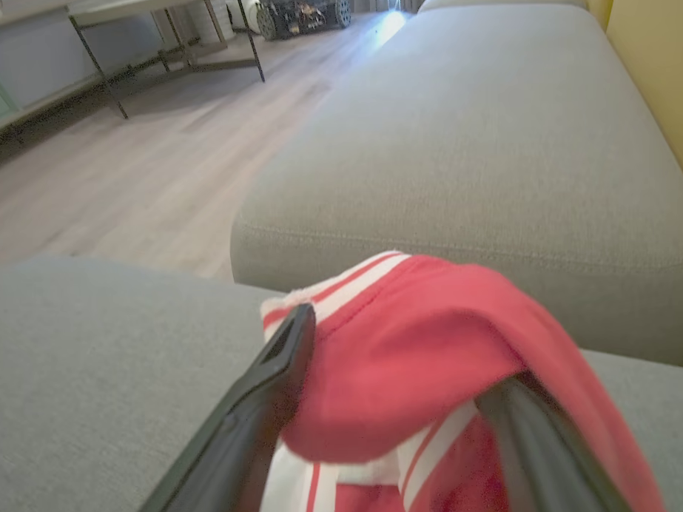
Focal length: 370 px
Q1. How far does the camera sit from the spot at (70,131)? [inches]
A1. 77.7

Q2. How do the spot at (15,433) and the spot at (244,49) compare, which is closer to the camera?
A2. spot at (15,433)

Q3. What's the camera depth reading for the spot at (651,226)? [inches]
A3. 12.8

Q4. For the log: distance between the spot at (322,496) and the spot at (15,433)? [inches]
A4. 8.8

Q5. How far off is the spot at (217,321) from whoever took this picture? [inches]
A5. 11.6

Q6. Range to the spot at (166,400)? [inches]
A6. 9.4

Q7. How far away does the spot at (322,496) sit from the point where this was shot? [inches]
A7. 5.7

Q8. If I drew a straight line from the spot at (651,226) to the spot at (70,131), how long would it be? [inches]
A8. 94.5

